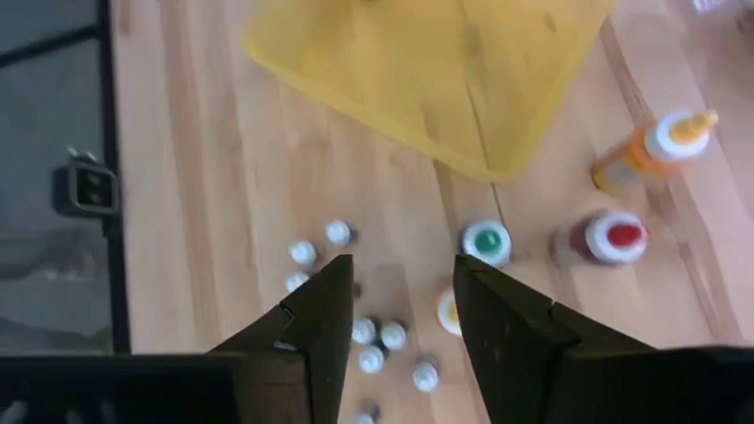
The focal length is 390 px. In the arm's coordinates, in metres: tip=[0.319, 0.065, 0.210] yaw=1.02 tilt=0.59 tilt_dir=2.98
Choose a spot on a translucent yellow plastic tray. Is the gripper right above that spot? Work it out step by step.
Translucent yellow plastic tray: at (449, 71)
Spot straight below the gripper: (452, 278)
Gap right in the image ≈ 0.004 m
Gap up in the image ≈ 0.187 m
Image right, in the arm's axes = (cos(yaw), sin(yaw)) = (cos(1.02), sin(1.02)) = (0.523, 0.852)
Image up, in the arm's axes = (-sin(yaw), cos(yaw)) = (-0.852, 0.523)
Move = gap right × image right + gap up × image up = 0.004 × (0.523, 0.852) + 0.187 × (-0.852, 0.523) = (-0.157, 0.101) m
Target = tip + move = (0.319, 0.065) + (-0.157, 0.101) = (0.162, 0.166) m
Distance to move = √((-0.157)² + 0.101²) = 0.187 m
Lined up (within 0.02 m)? 0.187 ≥ 0.02, so no
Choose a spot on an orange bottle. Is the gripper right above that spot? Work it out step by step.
Orange bottle: at (668, 141)
Spot straight below the gripper: (452, 278)
Gap right in the image ≈ 0.129 m
Gap up in the image ≈ 0.077 m
Image right, in the arm's axes = (cos(yaw), sin(yaw)) = (cos(1.02), sin(1.02)) = (0.523, 0.852)
Image up, in the arm's axes = (-sin(yaw), cos(yaw)) = (-0.852, 0.523)
Move = gap right × image right + gap up × image up = 0.129 × (0.523, 0.852) + 0.077 × (-0.852, 0.523) = (0.002, 0.150) m
Target = tip + move = (0.319, 0.065) + (0.002, 0.150) = (0.321, 0.215) m
Distance to move = √(0.002² + 0.150²) = 0.150 m
Lined up (within 0.02 m)? 0.150 ≥ 0.02, so no
